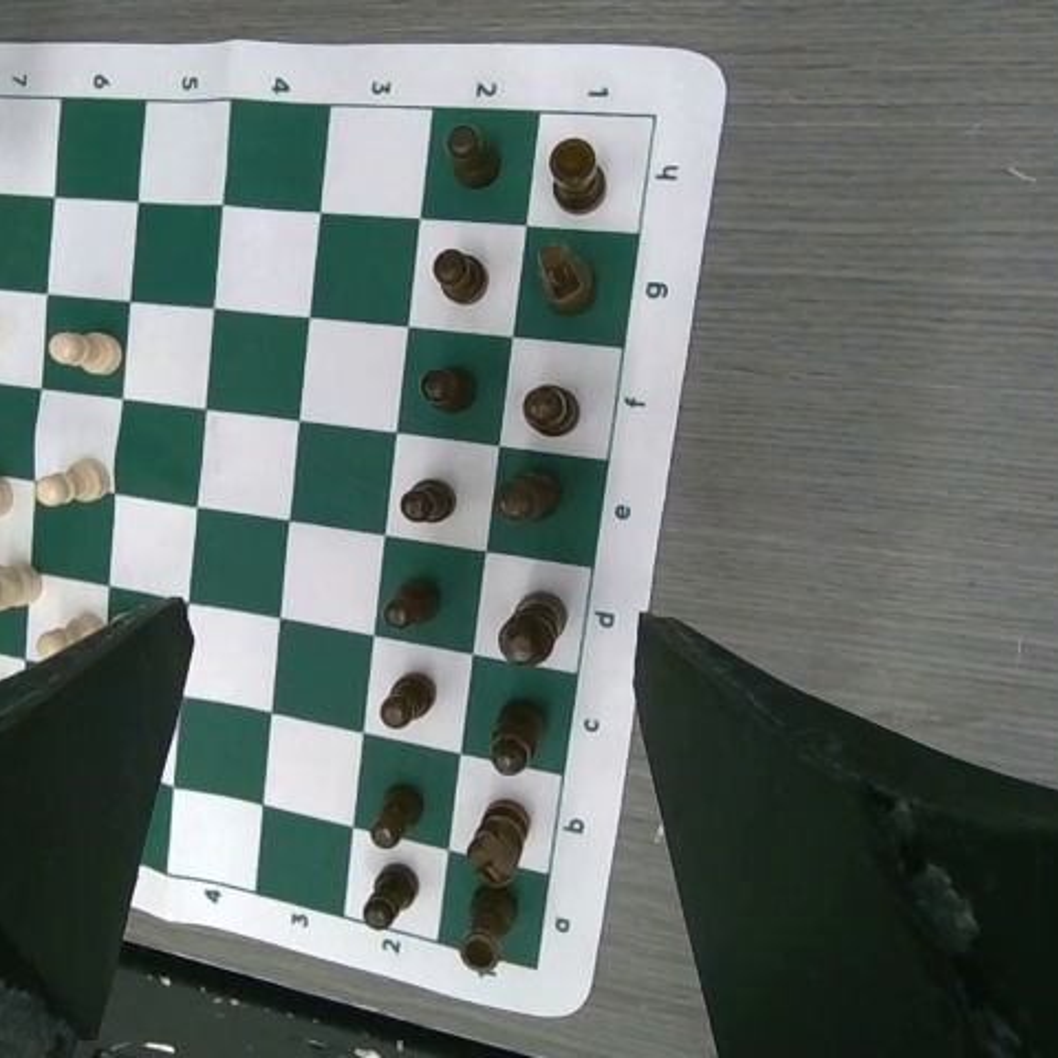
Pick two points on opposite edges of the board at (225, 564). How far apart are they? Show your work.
Physical size ≈ 33.4 cm
Endpoints: (174, 919), (302, 47)
Size in pixels = √((302 − 174)² + (919 − 47)²) = 881 px
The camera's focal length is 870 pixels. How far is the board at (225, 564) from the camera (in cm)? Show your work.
Distance from the camera = focal length × physical size ÷ size in pixels = 870 × 33.4 ÷ 881 = 33.0 cm
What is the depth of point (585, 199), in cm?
27.3
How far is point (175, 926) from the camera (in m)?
0.348
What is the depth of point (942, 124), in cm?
25.6
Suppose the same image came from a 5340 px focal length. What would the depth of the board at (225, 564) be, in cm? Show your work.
Distance from the camera = focal length × physical size ÷ size in pixels = 5340 × 33.4 ÷ 881 = 202.4 cm
